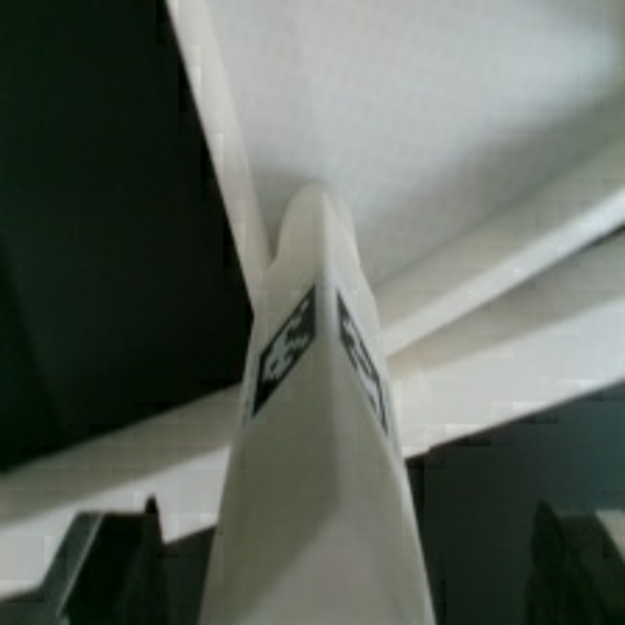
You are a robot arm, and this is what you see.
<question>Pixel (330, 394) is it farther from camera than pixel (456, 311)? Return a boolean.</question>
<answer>False</answer>
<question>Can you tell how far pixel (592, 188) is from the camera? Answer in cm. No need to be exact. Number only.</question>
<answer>18</answer>
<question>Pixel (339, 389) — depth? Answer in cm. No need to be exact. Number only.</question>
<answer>8</answer>
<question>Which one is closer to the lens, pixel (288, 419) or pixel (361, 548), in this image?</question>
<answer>pixel (361, 548)</answer>
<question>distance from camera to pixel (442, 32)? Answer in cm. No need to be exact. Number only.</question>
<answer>17</answer>
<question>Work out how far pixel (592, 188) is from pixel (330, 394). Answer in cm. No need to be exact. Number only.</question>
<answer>15</answer>
